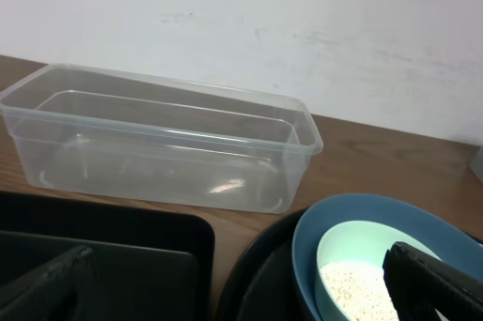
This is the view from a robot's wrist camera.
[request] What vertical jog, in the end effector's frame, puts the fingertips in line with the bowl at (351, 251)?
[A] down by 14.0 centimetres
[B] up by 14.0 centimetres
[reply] A
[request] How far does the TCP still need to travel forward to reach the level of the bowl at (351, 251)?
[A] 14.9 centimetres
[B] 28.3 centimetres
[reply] A
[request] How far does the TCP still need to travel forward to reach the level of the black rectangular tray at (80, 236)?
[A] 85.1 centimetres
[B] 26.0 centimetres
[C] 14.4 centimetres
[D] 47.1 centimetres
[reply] C
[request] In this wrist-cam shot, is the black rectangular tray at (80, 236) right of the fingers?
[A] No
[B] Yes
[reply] A
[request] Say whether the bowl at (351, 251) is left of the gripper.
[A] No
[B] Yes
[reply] A
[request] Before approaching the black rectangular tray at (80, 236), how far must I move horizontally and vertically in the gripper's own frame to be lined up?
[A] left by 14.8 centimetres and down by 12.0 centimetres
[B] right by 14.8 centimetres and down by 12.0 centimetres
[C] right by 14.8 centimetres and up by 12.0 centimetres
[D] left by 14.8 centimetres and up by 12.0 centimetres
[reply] A
